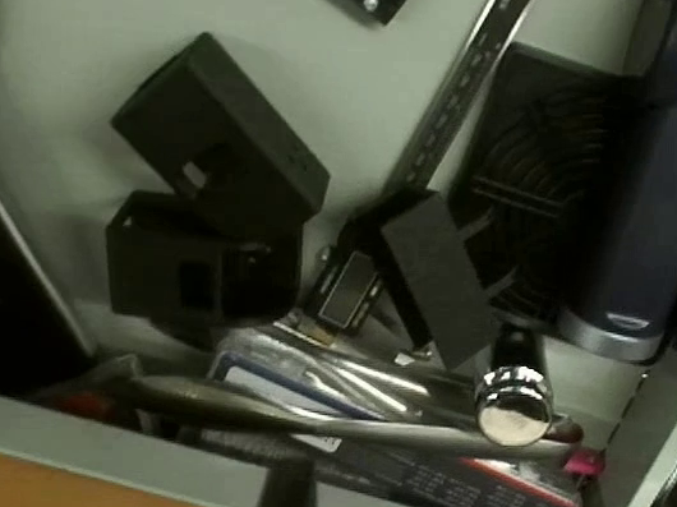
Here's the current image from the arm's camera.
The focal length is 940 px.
Q1. Measured horizontally, which side edge of the photo is a longer distance from the black block seen at (x=198, y=119): right or left?
A1. Right.

Q2. Scanning this image left to right, as in English, would you reach the black block seen at (x=198, y=119) after or before the centre?
A2. Before.

